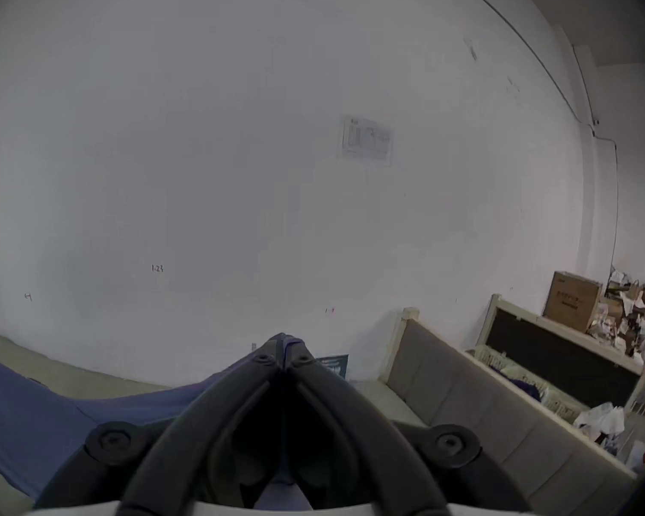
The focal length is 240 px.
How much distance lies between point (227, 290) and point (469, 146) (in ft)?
4.060

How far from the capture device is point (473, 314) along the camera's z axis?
1.260 m

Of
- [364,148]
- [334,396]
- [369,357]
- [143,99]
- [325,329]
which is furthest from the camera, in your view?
[369,357]

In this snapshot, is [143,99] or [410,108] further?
[410,108]

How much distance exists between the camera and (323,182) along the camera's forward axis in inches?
29.94

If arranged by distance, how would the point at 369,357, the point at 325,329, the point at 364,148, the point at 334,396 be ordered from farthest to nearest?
the point at 369,357 → the point at 325,329 → the point at 364,148 → the point at 334,396

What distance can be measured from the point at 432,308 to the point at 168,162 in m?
1.215

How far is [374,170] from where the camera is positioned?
816 millimetres

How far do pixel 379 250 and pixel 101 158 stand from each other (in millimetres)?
1010

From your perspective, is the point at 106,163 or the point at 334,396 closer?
the point at 334,396

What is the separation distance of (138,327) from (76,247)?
0.347 metres

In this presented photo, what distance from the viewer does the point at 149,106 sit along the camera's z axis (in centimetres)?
50.3

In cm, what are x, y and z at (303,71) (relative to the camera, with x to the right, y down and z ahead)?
(-4.2, -61.6, 64.6)

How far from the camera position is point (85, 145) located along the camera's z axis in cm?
44.5

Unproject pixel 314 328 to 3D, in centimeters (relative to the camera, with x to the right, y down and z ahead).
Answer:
(-2.6, 26.0, 87.1)

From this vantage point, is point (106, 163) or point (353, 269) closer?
point (106, 163)

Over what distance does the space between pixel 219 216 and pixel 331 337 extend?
23.51 inches

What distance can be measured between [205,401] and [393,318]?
1019 mm

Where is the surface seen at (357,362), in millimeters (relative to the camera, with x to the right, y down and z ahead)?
(158, 450, 990)

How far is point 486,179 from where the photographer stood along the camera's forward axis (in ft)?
3.510

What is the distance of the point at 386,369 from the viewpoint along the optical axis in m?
1.012

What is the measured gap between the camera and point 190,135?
0.579 metres

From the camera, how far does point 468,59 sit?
2.917ft
